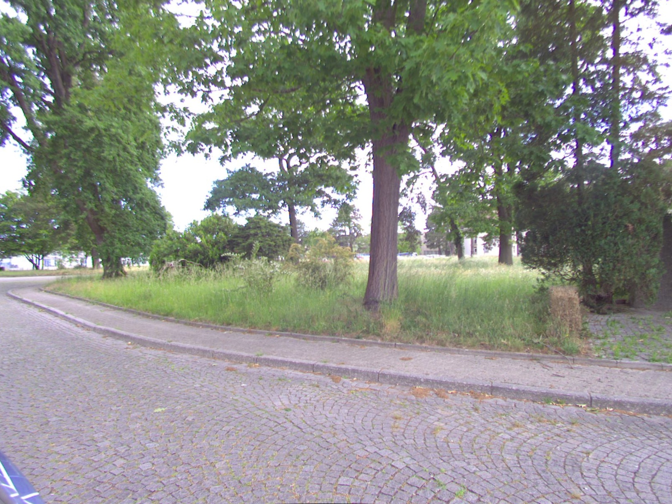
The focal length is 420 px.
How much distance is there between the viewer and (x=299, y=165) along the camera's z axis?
25.7 m

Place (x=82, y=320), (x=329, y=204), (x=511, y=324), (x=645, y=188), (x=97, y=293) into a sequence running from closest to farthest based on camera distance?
1. (x=511, y=324)
2. (x=645, y=188)
3. (x=82, y=320)
4. (x=97, y=293)
5. (x=329, y=204)

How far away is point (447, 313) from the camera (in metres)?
8.40

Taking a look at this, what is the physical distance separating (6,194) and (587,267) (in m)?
69.5

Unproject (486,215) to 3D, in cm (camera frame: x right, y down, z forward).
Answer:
(1378, -324, 3858)

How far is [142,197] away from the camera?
23.7 m

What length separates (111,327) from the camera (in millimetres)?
9486

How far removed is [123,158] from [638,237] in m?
22.1

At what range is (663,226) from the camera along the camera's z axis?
914 centimetres

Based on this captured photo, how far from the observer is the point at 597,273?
921 centimetres

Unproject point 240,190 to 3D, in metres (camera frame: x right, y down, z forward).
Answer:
(-5.75, -3.59, 24.86)

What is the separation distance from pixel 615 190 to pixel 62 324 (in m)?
13.2

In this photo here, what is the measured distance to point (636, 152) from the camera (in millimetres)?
9781

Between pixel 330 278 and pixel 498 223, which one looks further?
pixel 498 223

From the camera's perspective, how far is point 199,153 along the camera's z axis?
20.7 feet

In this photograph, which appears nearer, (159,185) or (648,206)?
(648,206)

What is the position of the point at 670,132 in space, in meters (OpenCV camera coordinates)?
(7.55, -2.62, 9.63)

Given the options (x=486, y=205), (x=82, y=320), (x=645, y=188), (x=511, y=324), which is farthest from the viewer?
(x=486, y=205)

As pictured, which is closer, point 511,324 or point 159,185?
point 511,324

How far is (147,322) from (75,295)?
865 centimetres

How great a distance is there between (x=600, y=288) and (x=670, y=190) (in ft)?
11.5

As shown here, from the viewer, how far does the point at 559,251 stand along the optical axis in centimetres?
979

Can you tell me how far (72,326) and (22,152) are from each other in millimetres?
22104
